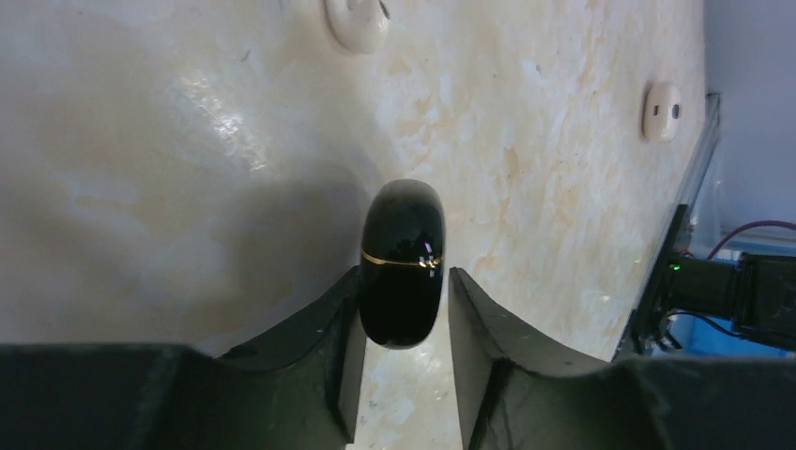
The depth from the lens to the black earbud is 4.0 inches.
